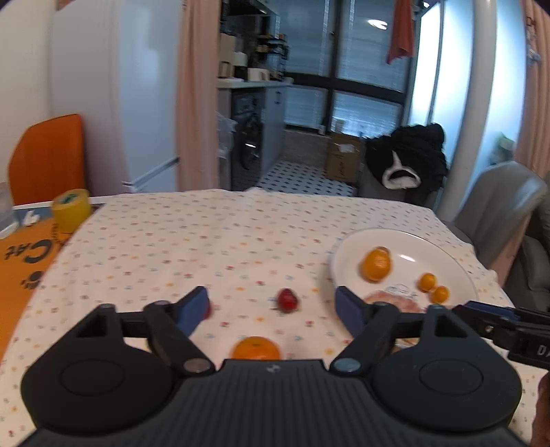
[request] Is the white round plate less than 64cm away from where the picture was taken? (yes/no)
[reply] yes
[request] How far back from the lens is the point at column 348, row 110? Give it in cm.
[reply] 248.4cm
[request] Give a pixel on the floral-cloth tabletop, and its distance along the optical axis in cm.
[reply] column 207, row 241, 36.2cm
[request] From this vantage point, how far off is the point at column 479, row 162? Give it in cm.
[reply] 93.8cm
